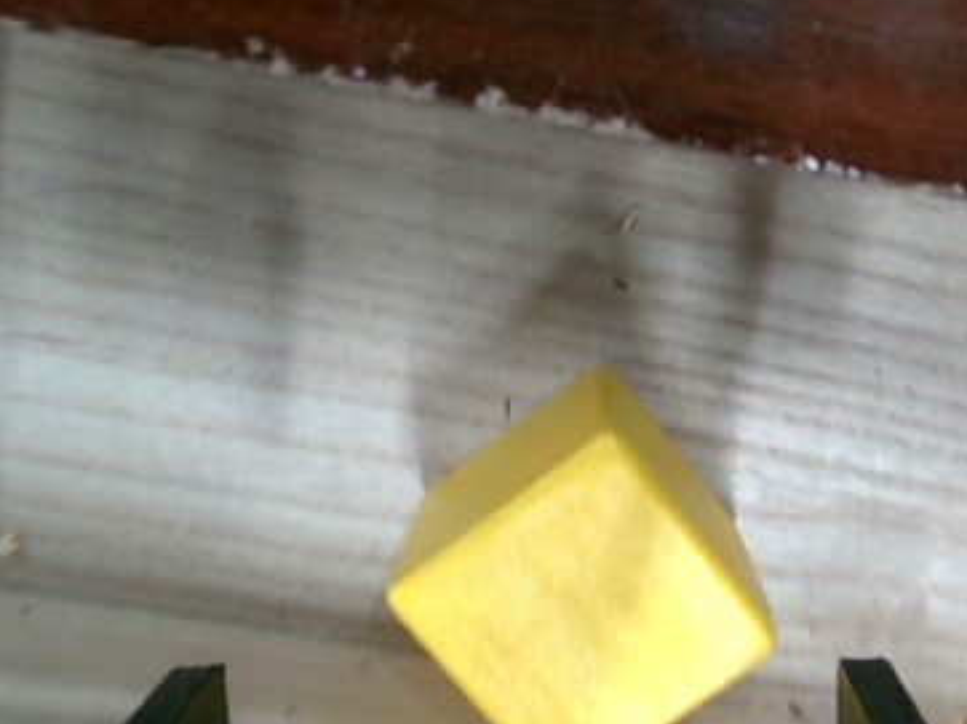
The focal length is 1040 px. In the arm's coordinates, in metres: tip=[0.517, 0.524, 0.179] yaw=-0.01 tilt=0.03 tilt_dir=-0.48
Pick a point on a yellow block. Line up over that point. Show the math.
Yellow block: pixel (583, 575)
Spot straight below the gripper: (535, 657)
Error right in the image ≈ 0.008 m
Error up in the image ≈ 0.015 m
Image right, in the arm's axes = (cos(yaw), sin(yaw)) = (cos(-0.01), sin(-0.01)) = (1.000, -0.010)
Image up, in the arm's axes = (-sin(yaw), cos(yaw)) = (0.010, 1.000)
Move = error right × image right + error up × image up = 0.008 × (1.000, -0.010) + 0.015 × (0.010, 1.000) = (0.008, 0.015) m
New position = tip + move = (0.517, 0.524) + (0.008, 0.015) = (0.525, 0.539) m
Distance to move = √(0.008² + 0.015²) = 0.017 m
Lined up before the move (within 0.02 m)? 0.017 < 0.02, so yes
